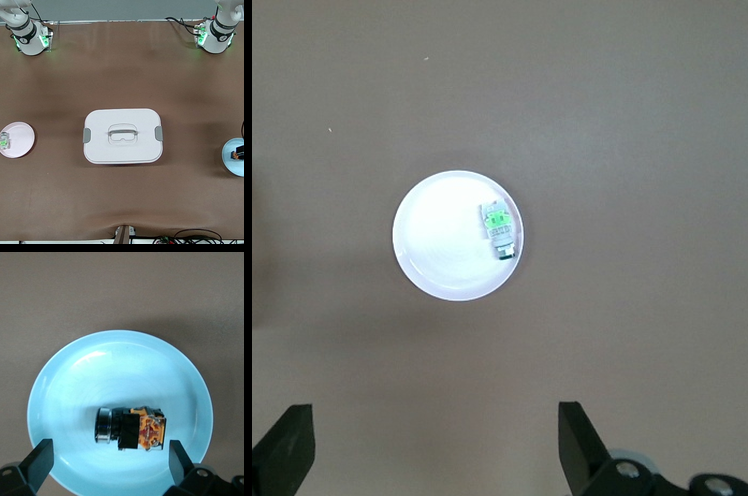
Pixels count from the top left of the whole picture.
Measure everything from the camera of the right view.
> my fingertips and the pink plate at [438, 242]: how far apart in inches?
Around 17.5 inches
